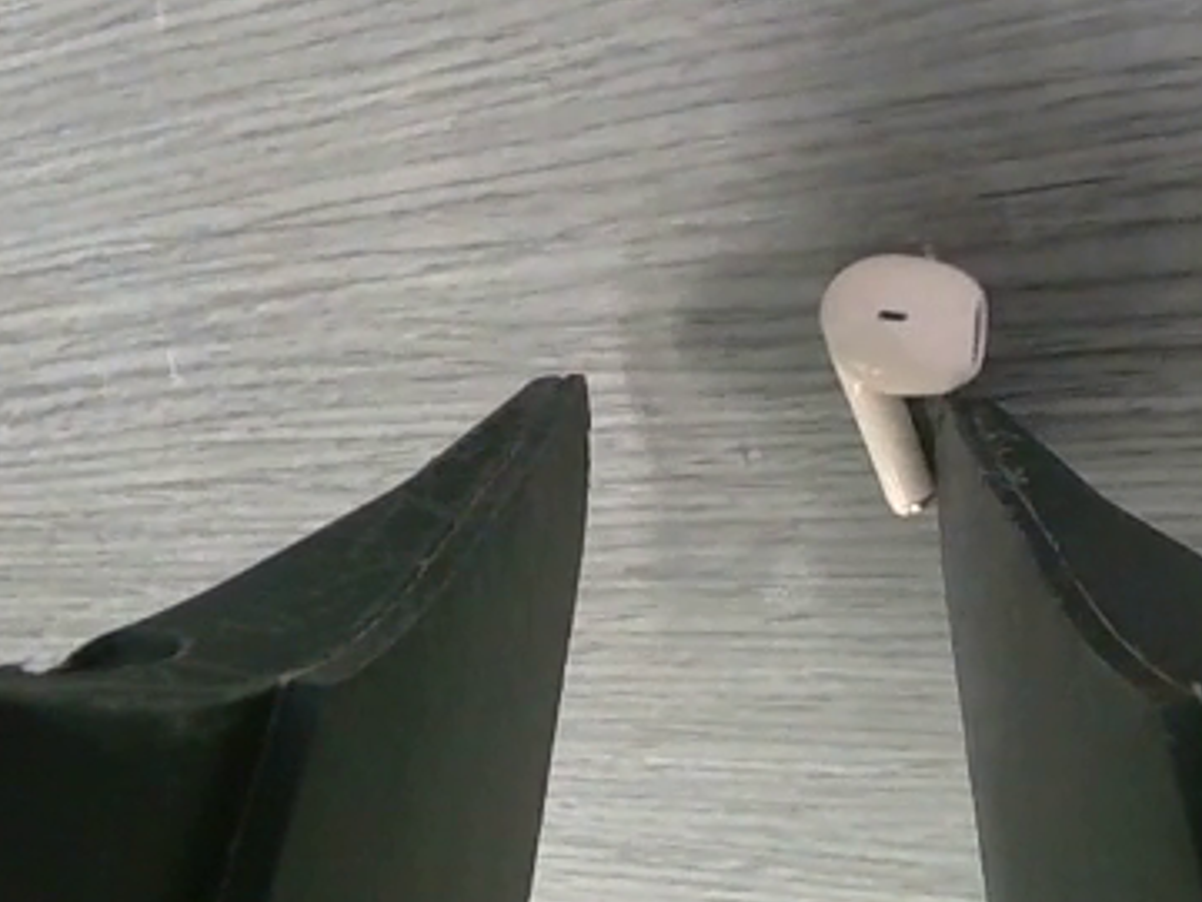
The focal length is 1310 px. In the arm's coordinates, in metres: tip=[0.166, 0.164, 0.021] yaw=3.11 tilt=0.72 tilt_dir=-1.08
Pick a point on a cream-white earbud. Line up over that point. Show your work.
Cream-white earbud: pixel (899, 312)
Going straight down, the gripper lands at: (795, 402)
Error right in the picture ≈ 0.014 m
Error up in the picture ≈ 0.014 m
Picture right, in the arm's axes = (cos(yaw), sin(yaw)) = (cos(3.11), sin(3.11)) = (-1.000, 0.032)
Picture up, in the arm's axes = (-sin(yaw), cos(yaw)) = (-0.032, -1.000)
Move = error right × picture right + error up × picture up = 0.014 × (-1.000, 0.032) + 0.014 × (-0.032, -1.000) = (-0.014, -0.014) m
Target = tip + move = (0.166, 0.164) + (-0.014, -0.014) = (0.152, 0.150) m
Length of the move = √((-0.014)² + (-0.014)²) = 0.01980 m
Lined up before moving (within 0.02 m)? 0.01980 < 0.02, so yes
